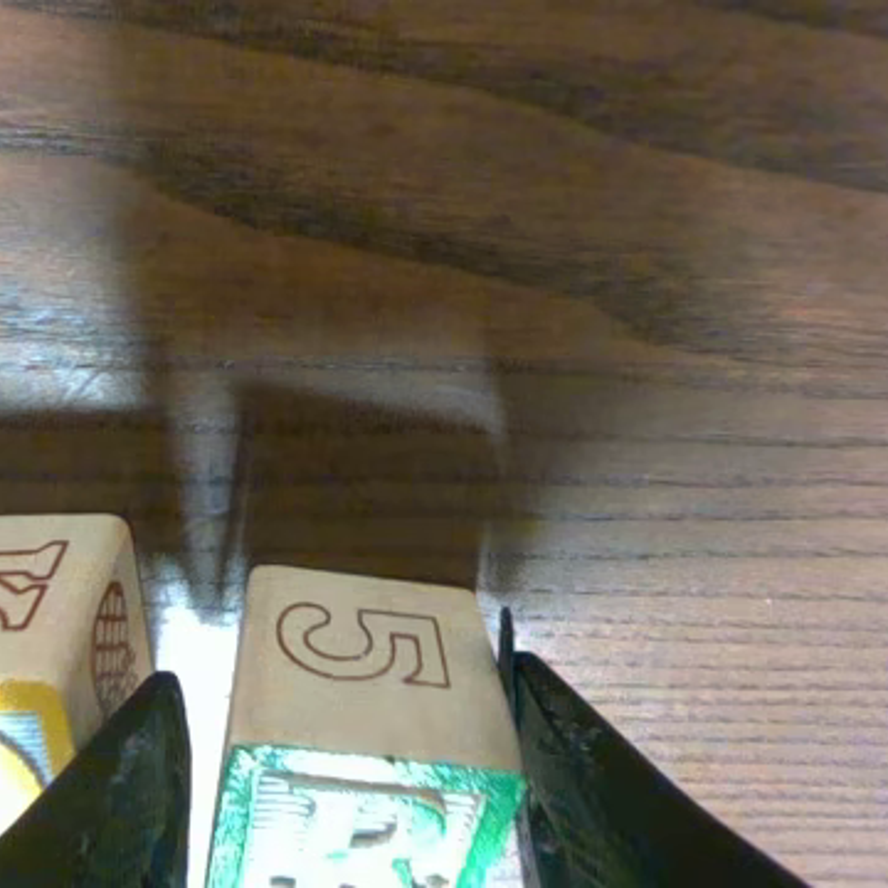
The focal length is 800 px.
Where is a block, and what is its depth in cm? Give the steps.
Pixel: (373, 785)
Edge pixels: (229, 724), (518, 760)
Apparent size = sqrt((518 - 229)^2 + (760 - 724)^2) = 291 px
Real size: about 2.9 cm
Distance from the camera = focal length * real size / apparent size = 800 * 2.9 / 291 = 8.0 cm
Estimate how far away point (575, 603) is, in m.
0.11
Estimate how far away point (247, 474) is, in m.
0.10
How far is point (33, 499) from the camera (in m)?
0.10
